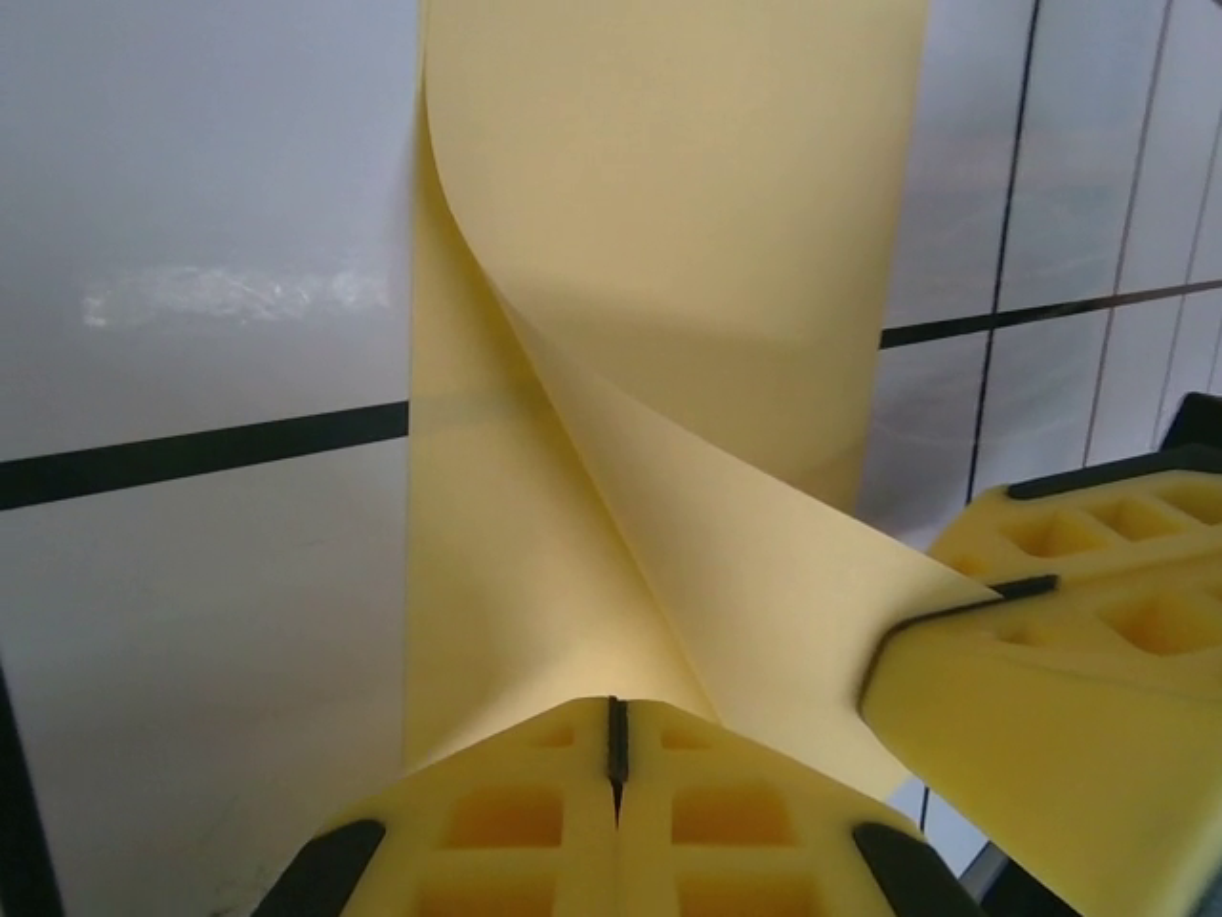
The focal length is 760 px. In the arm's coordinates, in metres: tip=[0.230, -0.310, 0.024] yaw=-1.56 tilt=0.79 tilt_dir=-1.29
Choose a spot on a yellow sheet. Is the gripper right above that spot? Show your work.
Yellow sheet: pixel (655, 205)
Spot straight below the gripper: (537, 686)
Offset right in the image ≈ 0.022 m
Offset up in the image ≈ 0.065 m
Image right, in the arm's axes = (cos(yaw), sin(yaw)) = (cos(-1.56), sin(-1.56)) = (0.011, -1.000)
Image up, in the arm's axes = (-sin(yaw), cos(yaw)) = (1.000, 0.011)
Move = offset right × image right + offset up × image up = 0.022 × (0.011, -1.000) + 0.065 × (1.000, 0.011) = (0.065, -0.021) m
New position = tip + move = (0.230, -0.310) + (0.065, -0.021) = (0.295, -0.331) m
Distance to move = √(0.065² + (-0.021)²) = 0.068 m
Lined up (within 0.02 m)? 0.068 ≥ 0.02, so no
